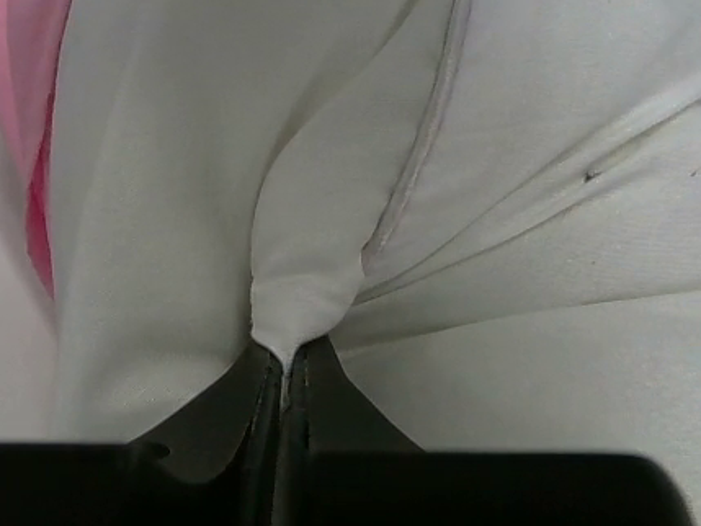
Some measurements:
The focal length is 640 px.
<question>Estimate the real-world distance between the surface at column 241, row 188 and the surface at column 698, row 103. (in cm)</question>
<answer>12.5 cm</answer>
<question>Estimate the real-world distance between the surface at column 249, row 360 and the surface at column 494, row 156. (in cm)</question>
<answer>7.5 cm</answer>
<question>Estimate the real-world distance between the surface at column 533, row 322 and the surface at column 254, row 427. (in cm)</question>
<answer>9.6 cm</answer>
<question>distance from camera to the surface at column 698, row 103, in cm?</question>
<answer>17.4 cm</answer>
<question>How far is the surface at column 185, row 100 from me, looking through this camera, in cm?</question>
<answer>14.4 cm</answer>
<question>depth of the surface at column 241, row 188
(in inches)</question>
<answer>5.6 in</answer>
